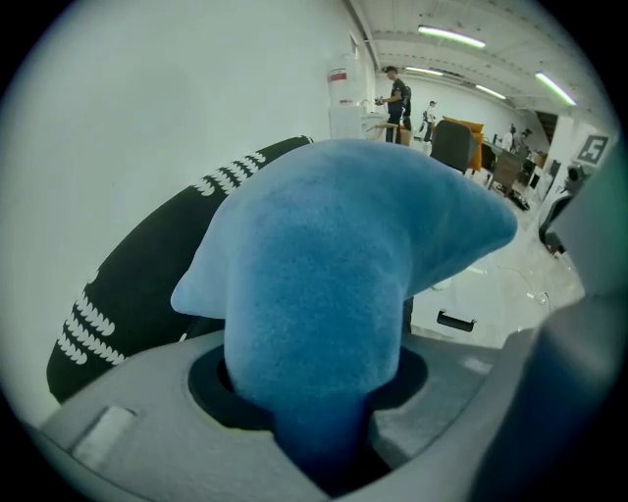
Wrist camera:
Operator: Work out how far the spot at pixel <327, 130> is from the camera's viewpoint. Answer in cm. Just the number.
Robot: 115.7
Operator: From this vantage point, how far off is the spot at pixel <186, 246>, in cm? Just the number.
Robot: 33.6
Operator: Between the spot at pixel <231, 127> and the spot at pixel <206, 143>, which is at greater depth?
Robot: spot at pixel <231, 127>
